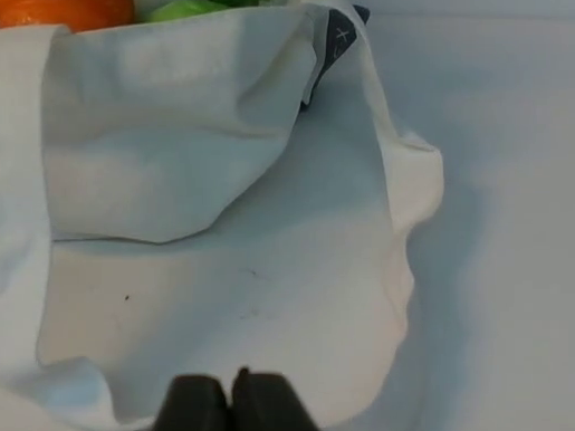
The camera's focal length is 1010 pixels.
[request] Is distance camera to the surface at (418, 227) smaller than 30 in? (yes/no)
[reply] yes
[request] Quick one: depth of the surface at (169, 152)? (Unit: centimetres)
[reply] Approximately 36.8 cm.
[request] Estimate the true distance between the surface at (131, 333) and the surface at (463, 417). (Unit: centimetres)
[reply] Somewhere around 11.6 cm.
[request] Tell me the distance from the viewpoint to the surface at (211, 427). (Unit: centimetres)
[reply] 10.0 cm, roughly.
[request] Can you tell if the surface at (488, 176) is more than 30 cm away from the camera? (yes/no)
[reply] yes
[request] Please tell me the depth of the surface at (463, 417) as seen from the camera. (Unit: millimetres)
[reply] The camera is 325 mm from the surface at (463, 417).
